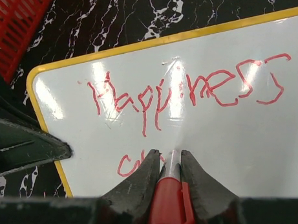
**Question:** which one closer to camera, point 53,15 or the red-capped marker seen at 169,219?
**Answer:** red-capped marker seen at 169,219

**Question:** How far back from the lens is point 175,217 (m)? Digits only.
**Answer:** 0.067

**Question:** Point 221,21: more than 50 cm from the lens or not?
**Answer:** no

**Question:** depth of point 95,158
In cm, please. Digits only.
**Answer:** 23.9

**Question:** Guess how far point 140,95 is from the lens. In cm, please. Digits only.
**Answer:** 21.3

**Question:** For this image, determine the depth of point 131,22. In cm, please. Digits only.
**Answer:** 45.6

